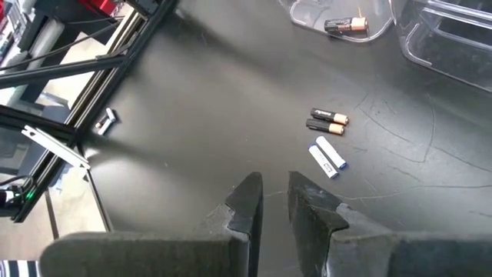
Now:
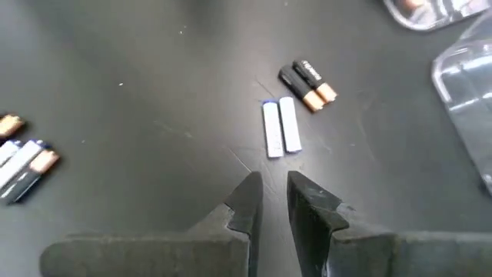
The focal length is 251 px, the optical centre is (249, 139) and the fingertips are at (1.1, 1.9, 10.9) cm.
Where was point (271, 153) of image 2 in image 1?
[329, 174]
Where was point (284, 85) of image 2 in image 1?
[314, 130]
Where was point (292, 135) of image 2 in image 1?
[335, 156]
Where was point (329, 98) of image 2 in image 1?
[344, 121]
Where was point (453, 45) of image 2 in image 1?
[400, 35]
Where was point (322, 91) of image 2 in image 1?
[337, 119]
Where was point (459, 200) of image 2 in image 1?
out of view
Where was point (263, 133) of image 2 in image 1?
[318, 165]
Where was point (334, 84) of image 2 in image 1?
[342, 109]
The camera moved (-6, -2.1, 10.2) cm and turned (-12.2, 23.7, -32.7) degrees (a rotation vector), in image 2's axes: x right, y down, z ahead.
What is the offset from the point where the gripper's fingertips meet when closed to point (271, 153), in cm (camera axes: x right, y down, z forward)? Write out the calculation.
In image 1: (329, 174)
Lens distortion: small
With the camera's turn undone = (329, 174) rotated by (12.2, -23.7, 32.7) degrees = (212, 129)
Disparity in x = 212 − 271 = -59 px
Pixels from centre = 212 − 249 = -37 px
Depth = (focal length × move right − pixels from centre × move ahead) / disparity = (251 × (-6) − (-37) × 10.2) / (-59) = (-1506 − (-377.4)) / (-59) = -1128.6 / (-59) = 19.1 cm
Right of the camera = (x − centre x) × depth / focal length = (271 − 249) × 19.1 / 251 = 1.7 cm
Down from the camera = (y − centre y) × depth / focal length = (153 − 139) × 19.1 / 251 = 1.1 cm
Offset = (right, down, depth) − fingertips = (1.7, 1.1, 19.1) − (1.1, 1.9, 10.9) = (0.6, -0.8, 8.2) cm
Between the fingers? no
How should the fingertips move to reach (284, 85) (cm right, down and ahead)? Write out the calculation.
In image 1: (314, 130)
Lens distortion: small
With the camera's turn undone = (314, 130) rotated by (12.2, -23.7, 32.7) degrees = (224, 86)
Disparity in x = 224 − 284 = -60 px
Pixels from centre = 224 − 249 = -25 px
Depth = (focal length × move right − pixels from centre × move ahead) / disparity = (251 × (-6) − (-25) × 10.2) / (-60) = (-1506 − (-255)) / (-60) = -1251 / (-60) = 20.9 cm
Right of the camera = (x − centre x) × depth / focal length = (284 − 249) × 20.9 / 251 = 2.9 cm
Down from the camera = (y − centre y) × depth / focal length = (85 − 139) × 20.9 / 251 = -4.5 cm
Offset = (right, down, depth) − fingertips = (2.9, -4.5, 20.9) − (1.1, 1.9, 10.9) = (1.8, -6.4, 10.0) cm
Between the fingers? no
